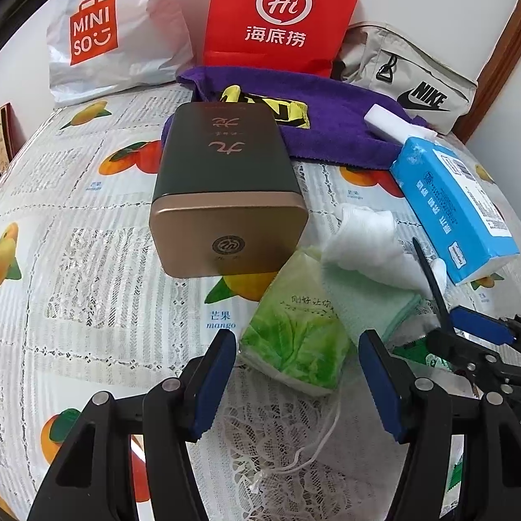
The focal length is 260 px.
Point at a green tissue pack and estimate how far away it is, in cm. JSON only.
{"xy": [295, 337], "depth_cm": 12.4}
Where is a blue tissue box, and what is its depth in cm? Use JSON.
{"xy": [466, 229], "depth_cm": 18.6}
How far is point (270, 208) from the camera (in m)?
0.118
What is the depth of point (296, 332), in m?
0.126
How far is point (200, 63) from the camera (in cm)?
30.6
